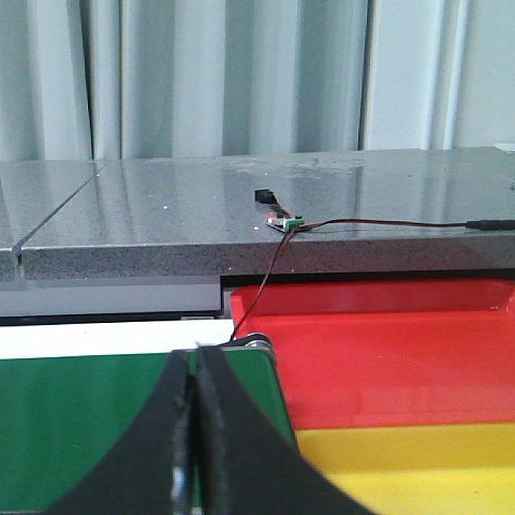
Looking down the gripper's axis, the fingertips are behind the yellow plastic tray @ <473, 469> by 19 cm.
Relative to the end effector, the yellow plastic tray @ <473, 469> falls on the right.
